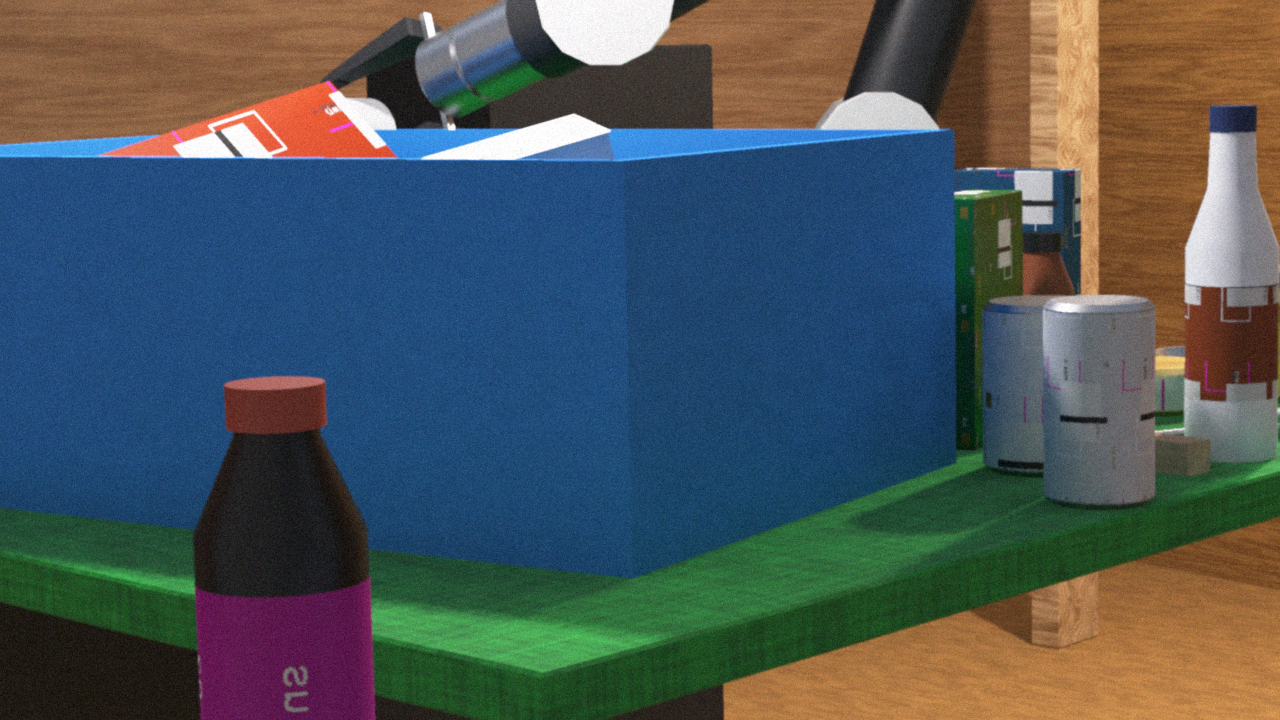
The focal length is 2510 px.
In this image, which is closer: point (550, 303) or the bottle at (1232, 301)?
point (550, 303)

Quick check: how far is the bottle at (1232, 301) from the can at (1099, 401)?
0.7 feet

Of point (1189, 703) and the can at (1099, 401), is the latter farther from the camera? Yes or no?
no

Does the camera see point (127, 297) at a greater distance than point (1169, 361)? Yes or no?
no

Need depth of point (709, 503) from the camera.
4.6 feet

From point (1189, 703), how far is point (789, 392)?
10.8 feet

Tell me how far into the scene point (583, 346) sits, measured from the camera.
4.3 feet

